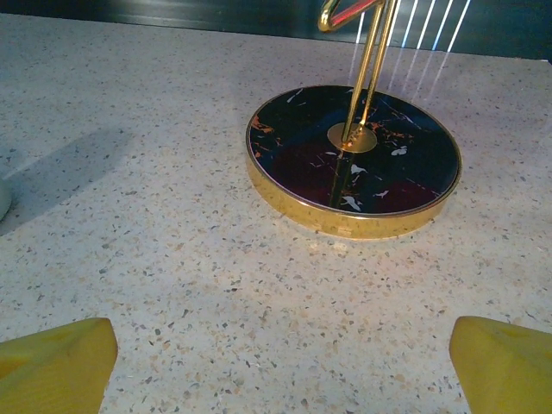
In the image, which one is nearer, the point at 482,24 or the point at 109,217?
the point at 109,217

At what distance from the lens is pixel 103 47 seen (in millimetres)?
376

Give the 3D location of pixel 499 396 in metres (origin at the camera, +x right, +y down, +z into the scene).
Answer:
(0.050, 0.042, 0.075)

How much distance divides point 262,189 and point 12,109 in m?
0.239

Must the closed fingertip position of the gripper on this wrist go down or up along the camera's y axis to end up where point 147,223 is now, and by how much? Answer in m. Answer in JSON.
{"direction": "up", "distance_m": 0.026}

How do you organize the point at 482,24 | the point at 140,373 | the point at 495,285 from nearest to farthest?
the point at 140,373
the point at 495,285
the point at 482,24

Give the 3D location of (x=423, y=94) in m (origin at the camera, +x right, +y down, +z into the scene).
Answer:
(0.145, -0.115, 0.334)

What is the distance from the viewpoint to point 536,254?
0.680ft

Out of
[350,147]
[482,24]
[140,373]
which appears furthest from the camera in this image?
[482,24]

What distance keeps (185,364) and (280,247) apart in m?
0.081

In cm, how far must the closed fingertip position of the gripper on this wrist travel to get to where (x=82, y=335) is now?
5.0

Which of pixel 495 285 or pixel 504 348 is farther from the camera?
pixel 495 285

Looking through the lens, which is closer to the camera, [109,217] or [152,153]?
[109,217]

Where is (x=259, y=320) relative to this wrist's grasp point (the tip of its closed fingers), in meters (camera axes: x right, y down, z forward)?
(-0.011, 0.021, 0.079)

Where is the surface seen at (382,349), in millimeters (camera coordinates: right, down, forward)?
(52, 68, 164)

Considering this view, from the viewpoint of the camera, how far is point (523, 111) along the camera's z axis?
1.052 ft

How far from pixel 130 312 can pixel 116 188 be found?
3.77 inches

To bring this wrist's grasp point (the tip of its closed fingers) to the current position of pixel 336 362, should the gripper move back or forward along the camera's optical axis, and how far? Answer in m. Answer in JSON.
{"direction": "forward", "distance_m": 0.067}

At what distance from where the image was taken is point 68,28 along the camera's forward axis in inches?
15.89

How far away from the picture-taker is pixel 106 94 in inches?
12.21

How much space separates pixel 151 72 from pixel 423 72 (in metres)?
0.290

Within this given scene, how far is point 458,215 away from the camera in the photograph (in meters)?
0.227

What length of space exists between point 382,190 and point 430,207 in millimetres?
30

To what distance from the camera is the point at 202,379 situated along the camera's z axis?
0.152 meters

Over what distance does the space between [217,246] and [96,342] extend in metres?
0.118

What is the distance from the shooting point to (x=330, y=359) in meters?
0.161

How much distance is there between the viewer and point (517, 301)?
185 millimetres
